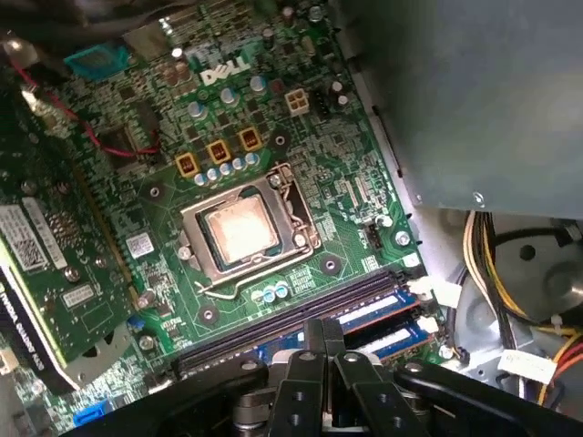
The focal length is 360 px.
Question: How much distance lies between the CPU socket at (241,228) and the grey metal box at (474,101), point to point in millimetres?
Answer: Roughly 126 millimeters.

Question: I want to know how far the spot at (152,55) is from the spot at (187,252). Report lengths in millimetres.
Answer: Roughly 108 millimeters.

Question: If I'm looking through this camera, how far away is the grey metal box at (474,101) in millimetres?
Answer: Roughly 116 millimeters.

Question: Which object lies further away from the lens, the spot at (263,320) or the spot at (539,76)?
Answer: The spot at (263,320).

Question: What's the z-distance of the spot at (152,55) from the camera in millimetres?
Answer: Roughly 193 millimeters.

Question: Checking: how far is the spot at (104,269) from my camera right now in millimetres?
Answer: Roughly 178 millimeters.

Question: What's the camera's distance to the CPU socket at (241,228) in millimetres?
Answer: Roughly 196 millimeters.

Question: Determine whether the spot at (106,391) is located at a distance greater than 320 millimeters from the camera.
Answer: Nope.

